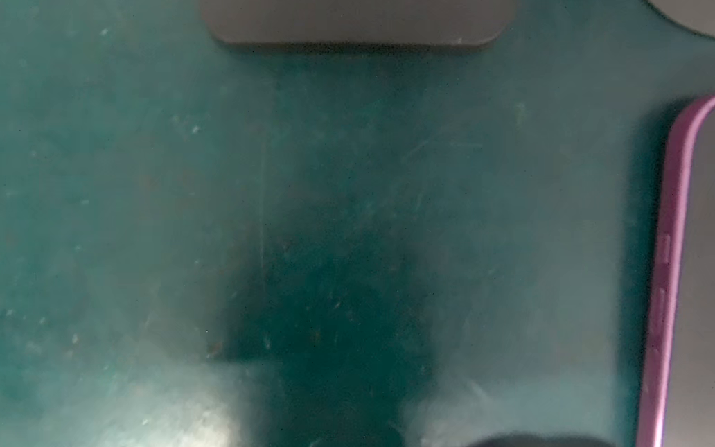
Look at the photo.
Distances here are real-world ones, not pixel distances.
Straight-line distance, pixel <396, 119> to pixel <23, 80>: 0.09 m.
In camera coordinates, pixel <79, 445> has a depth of 0.11 m.
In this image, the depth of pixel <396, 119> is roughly 0.12 m.
